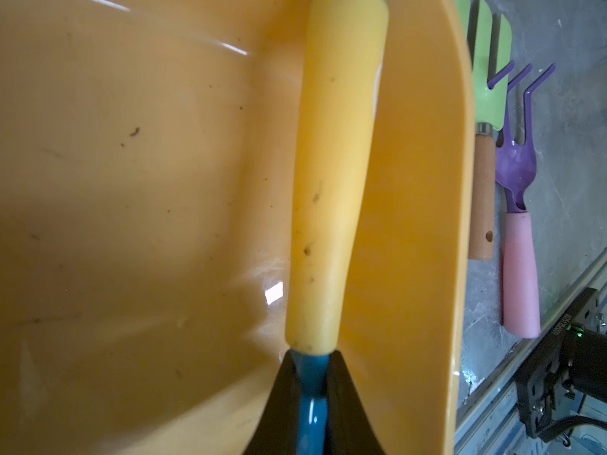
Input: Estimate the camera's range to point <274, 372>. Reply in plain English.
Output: Approximately 12.8 cm.
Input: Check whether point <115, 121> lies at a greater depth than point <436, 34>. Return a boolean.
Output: True
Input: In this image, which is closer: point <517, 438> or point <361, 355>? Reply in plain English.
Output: Going with point <361, 355>.
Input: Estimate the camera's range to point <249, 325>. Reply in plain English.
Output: I'd estimate 12.0 cm.
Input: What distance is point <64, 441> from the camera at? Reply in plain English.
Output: I'd estimate 9.2 cm.
